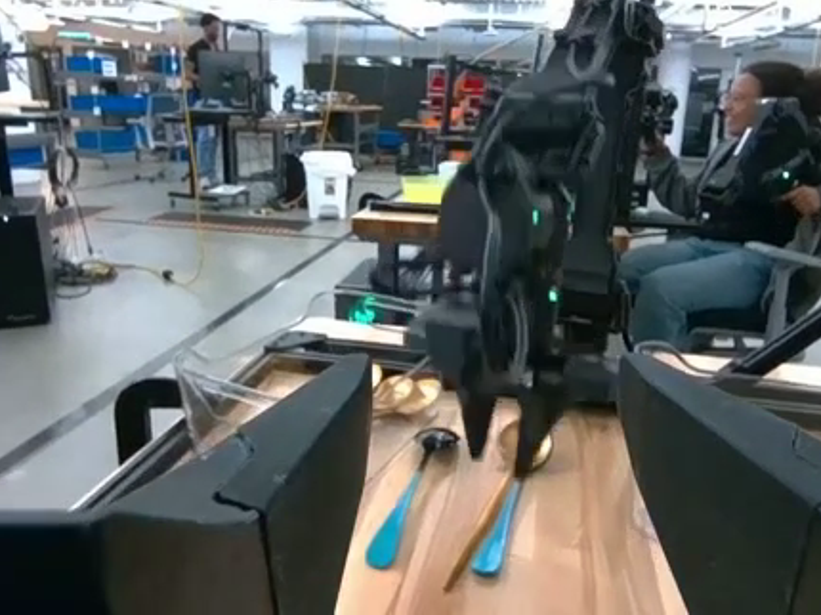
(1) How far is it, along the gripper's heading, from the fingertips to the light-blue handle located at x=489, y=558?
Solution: around 10.1 inches
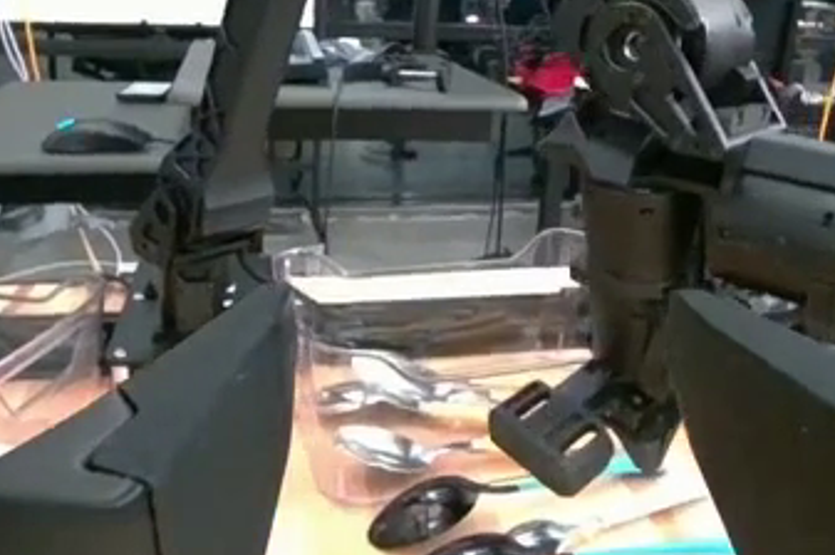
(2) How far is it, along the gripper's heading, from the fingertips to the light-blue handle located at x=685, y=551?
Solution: around 9.7 inches
